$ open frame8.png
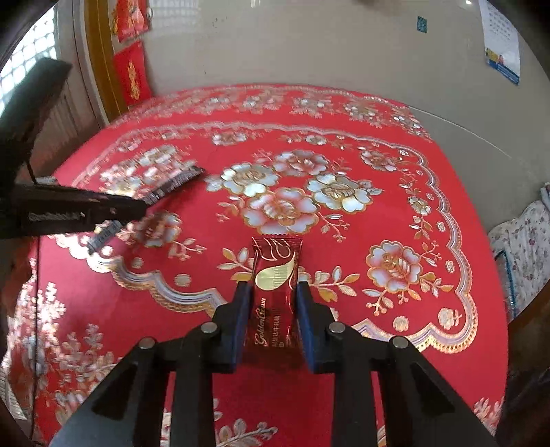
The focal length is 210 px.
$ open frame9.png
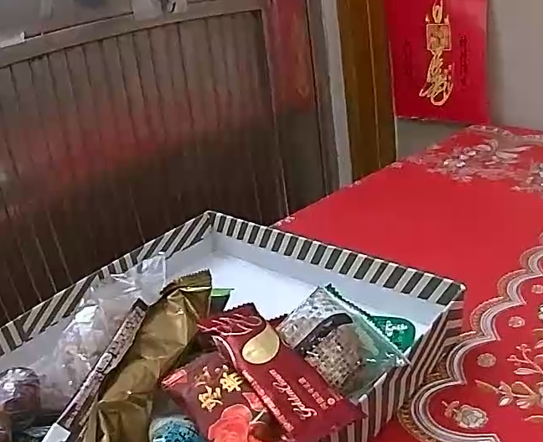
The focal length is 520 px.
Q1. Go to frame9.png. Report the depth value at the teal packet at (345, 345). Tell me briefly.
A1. Looks like 230 millimeters.

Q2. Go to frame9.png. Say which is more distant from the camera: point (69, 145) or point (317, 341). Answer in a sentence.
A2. Point (69, 145) sits farther back.

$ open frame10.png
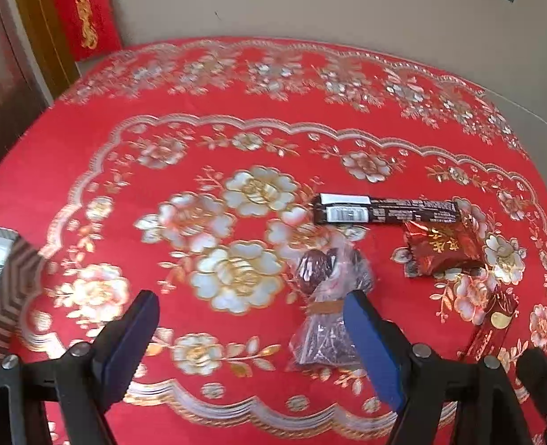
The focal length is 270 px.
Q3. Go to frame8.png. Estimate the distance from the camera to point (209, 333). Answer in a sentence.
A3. Its depth is about 71 millimeters.

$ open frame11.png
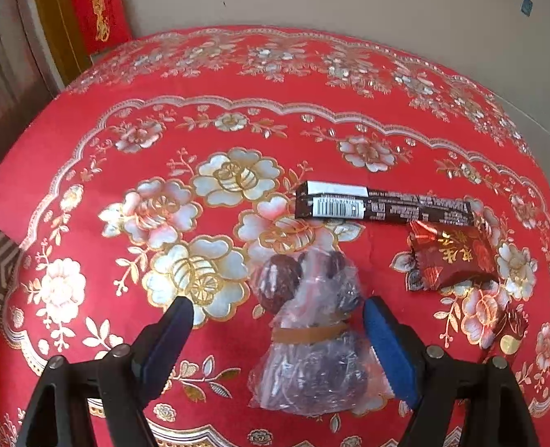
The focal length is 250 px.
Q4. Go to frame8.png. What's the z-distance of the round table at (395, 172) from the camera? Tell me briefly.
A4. About 212 millimeters.

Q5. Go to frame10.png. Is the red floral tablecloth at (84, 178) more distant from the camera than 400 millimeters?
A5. No.

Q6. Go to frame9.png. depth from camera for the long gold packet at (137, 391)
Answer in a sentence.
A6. It's roughly 239 millimeters from the lens.

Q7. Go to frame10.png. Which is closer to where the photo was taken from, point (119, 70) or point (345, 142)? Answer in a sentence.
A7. Point (345, 142) is closer.

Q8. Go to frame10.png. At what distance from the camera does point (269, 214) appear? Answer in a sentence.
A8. That's 214 millimeters.

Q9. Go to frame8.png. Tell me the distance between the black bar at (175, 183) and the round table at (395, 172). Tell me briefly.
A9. Looks like 241 millimeters.

